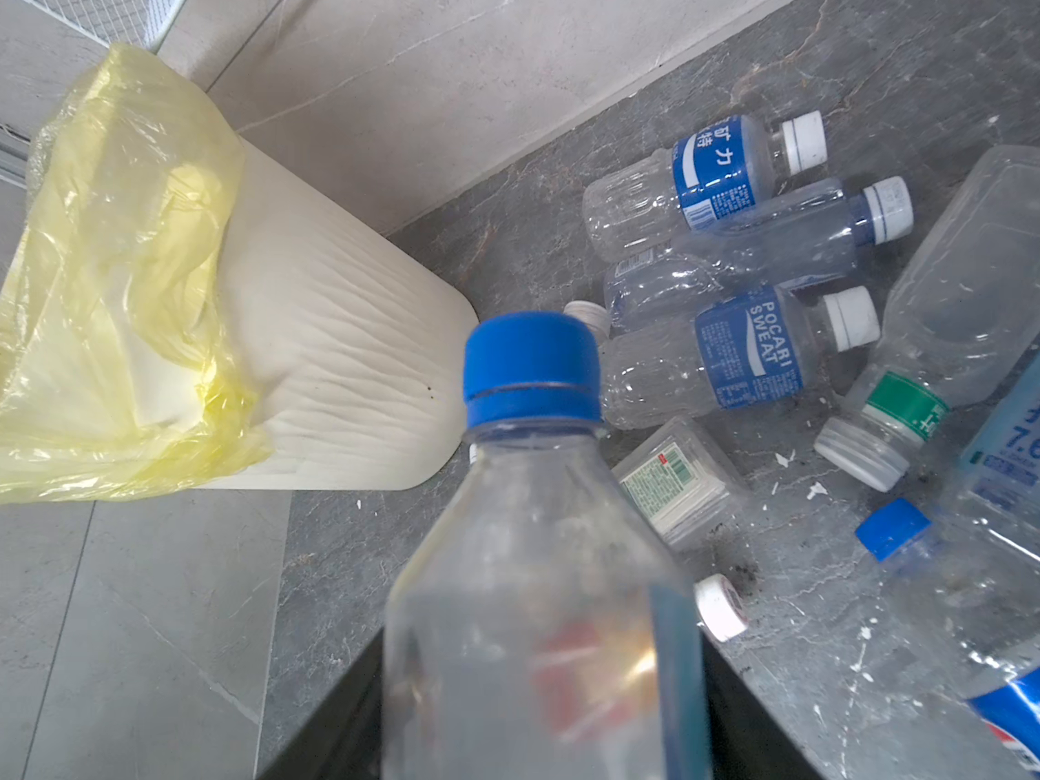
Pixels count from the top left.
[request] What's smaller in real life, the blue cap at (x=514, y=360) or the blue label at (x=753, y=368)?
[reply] blue cap
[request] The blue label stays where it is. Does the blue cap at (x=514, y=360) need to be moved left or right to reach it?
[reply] right
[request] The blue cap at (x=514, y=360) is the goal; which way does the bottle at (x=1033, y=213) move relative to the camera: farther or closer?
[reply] closer
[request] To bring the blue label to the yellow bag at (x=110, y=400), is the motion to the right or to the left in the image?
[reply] left
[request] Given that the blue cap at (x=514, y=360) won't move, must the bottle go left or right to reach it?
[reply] left
